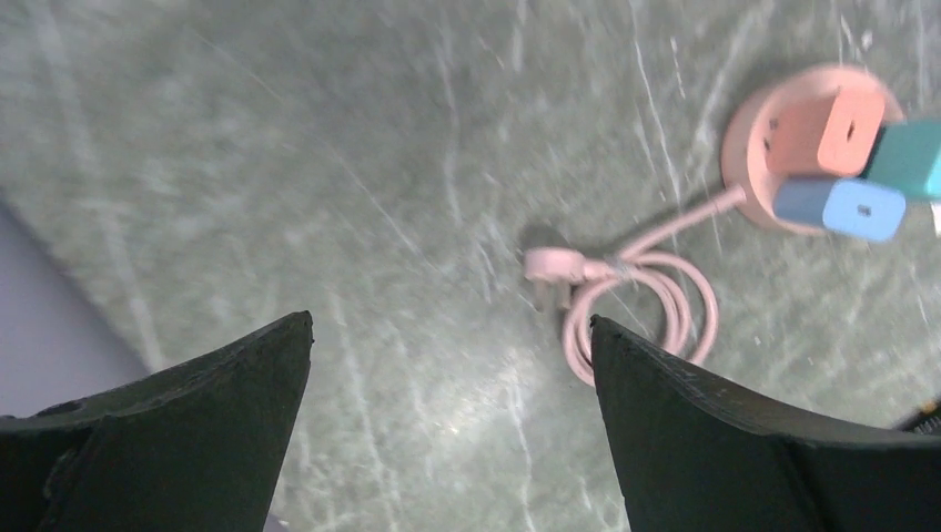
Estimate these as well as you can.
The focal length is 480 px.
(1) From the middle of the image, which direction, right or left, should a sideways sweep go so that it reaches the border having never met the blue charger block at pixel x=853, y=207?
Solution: left
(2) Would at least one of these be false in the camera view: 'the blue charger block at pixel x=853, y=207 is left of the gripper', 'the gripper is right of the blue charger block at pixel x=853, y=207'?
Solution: yes
